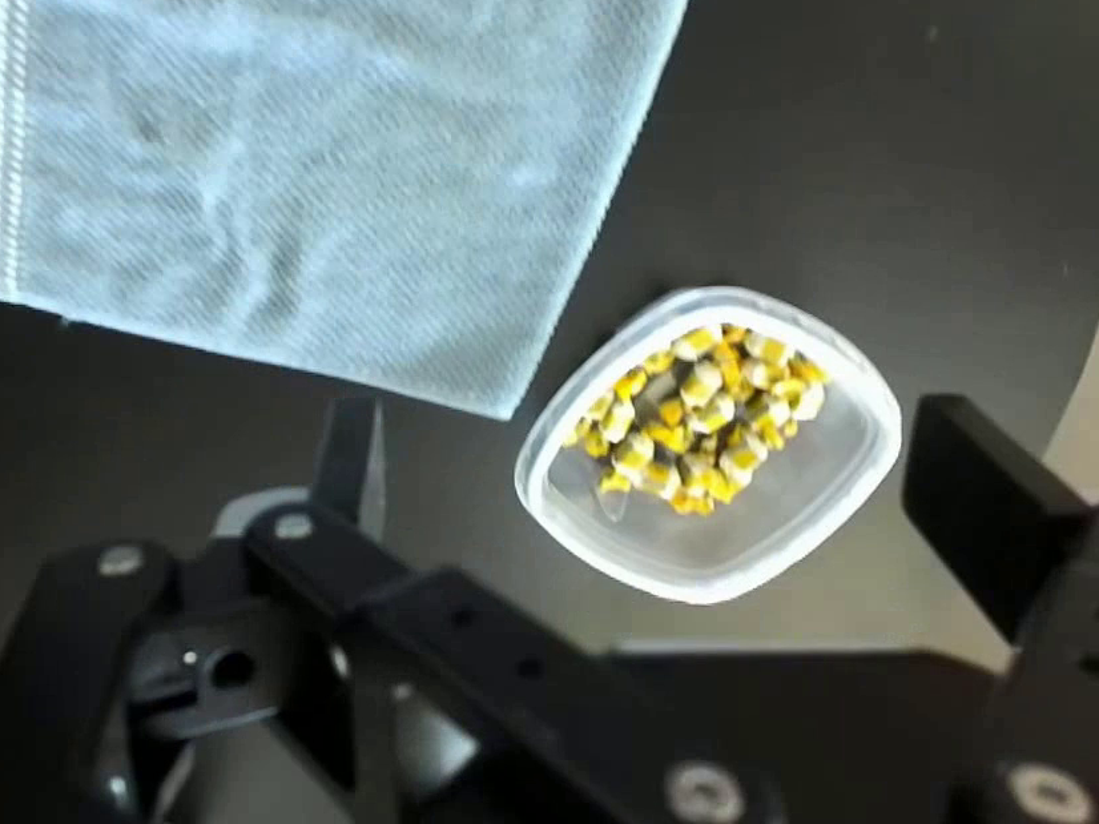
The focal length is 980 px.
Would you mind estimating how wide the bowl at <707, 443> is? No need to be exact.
It measures about 17 cm.

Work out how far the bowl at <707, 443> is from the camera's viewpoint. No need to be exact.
I'd estimate 54 cm.

